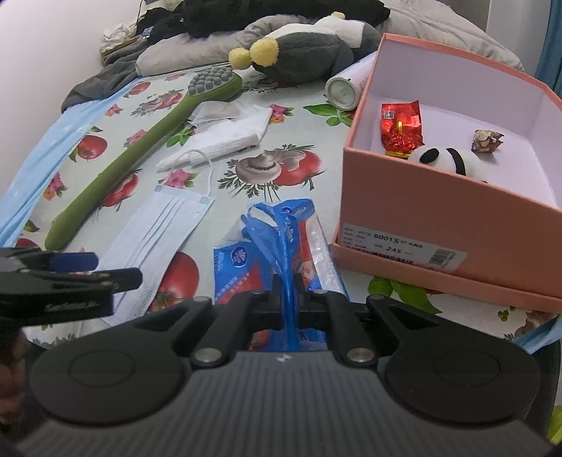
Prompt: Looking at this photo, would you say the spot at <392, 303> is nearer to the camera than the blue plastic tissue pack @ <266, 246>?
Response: yes

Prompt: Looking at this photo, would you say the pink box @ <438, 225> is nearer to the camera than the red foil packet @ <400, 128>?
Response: yes

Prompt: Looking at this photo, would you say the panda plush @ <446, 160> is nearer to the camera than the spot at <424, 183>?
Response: no

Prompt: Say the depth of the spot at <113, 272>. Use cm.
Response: Somewhere near 16.8 cm.

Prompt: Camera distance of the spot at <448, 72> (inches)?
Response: Estimated at 12.1 in.

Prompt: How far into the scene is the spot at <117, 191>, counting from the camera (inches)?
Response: It's 12.5 in away.

